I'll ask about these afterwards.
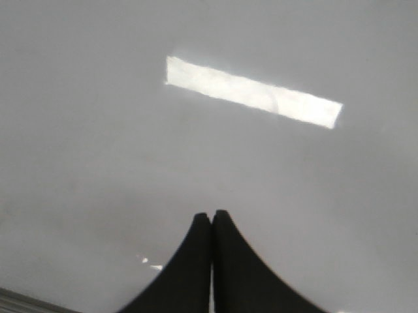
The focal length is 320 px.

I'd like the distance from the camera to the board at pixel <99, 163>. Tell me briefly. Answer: The camera is 20.0 cm from the board at pixel <99, 163>.
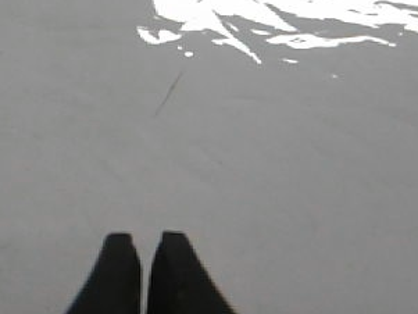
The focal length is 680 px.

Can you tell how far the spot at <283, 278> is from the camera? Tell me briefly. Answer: It's 19.6 cm away.
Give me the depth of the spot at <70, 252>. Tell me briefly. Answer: It's about 19.2 cm away.
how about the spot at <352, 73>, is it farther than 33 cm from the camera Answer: no
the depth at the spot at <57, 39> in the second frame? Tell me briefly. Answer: Maybe 20.8 cm.
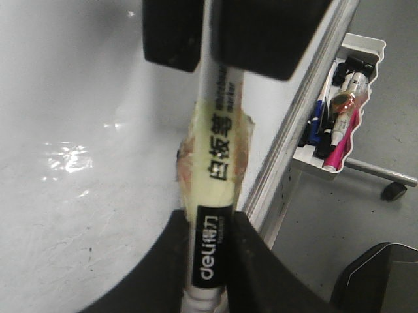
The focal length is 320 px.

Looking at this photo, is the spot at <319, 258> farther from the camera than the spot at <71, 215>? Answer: yes
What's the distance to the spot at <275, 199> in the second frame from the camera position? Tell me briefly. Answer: It's roughly 20.2 cm from the lens.
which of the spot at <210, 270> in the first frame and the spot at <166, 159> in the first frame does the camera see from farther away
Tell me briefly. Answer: Probably the spot at <166, 159> in the first frame.
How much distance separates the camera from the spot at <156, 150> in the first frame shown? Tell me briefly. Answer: The depth is 20.7 cm.
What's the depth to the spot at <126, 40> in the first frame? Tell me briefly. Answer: The spot at <126, 40> in the first frame sits about 21.8 cm away.
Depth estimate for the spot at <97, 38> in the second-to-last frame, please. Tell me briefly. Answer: Depth: 21.1 cm.
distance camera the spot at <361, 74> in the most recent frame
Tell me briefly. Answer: 43.1 cm or so.
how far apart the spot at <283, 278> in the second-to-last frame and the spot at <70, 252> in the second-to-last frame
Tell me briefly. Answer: They're about 5.9 cm apart.
